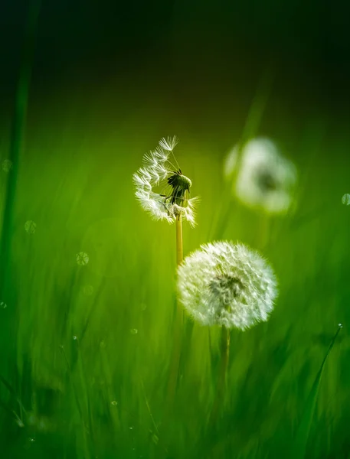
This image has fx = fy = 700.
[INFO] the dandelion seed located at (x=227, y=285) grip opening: 4 centimetres.
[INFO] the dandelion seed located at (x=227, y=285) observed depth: 30 centimetres.
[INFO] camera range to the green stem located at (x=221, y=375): 28 centimetres.
